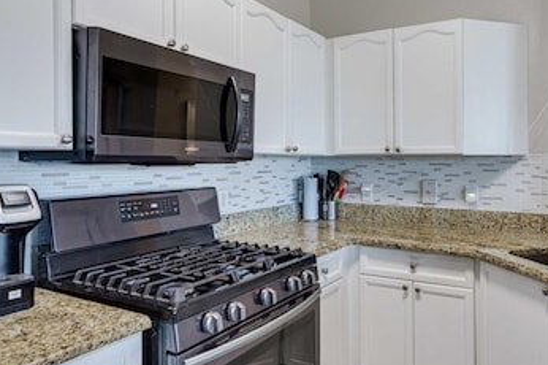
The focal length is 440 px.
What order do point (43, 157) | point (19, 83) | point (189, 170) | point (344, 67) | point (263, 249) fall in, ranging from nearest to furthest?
point (19, 83) < point (43, 157) < point (263, 249) < point (189, 170) < point (344, 67)

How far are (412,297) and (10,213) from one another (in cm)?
169

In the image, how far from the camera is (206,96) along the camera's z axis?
1815mm

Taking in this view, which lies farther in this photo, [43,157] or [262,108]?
[262,108]

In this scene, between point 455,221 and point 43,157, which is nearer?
point 43,157

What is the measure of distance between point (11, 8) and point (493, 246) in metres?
2.00

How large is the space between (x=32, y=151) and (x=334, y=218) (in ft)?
6.17

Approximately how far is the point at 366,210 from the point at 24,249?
2021 millimetres

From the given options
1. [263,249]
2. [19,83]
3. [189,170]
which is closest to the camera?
[19,83]

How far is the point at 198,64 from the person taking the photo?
1749mm

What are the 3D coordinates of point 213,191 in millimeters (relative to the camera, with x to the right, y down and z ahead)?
(-279, 39, 2193)

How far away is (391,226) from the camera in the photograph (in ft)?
8.85

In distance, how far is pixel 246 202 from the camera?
259 cm

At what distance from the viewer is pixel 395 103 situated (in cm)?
247

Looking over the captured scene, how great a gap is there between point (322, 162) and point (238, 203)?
84 centimetres

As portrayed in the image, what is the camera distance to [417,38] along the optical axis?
238 centimetres

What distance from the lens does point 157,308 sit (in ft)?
4.04

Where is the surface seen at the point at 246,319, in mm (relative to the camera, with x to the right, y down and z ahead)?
(-77, 433, 1432)

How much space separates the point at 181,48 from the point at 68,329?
108 cm

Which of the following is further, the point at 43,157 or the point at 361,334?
the point at 361,334

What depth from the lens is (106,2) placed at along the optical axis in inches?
59.9

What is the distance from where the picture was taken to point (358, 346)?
90.7 inches

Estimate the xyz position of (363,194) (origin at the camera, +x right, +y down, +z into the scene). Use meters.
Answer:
(0.63, 0.08, 2.95)
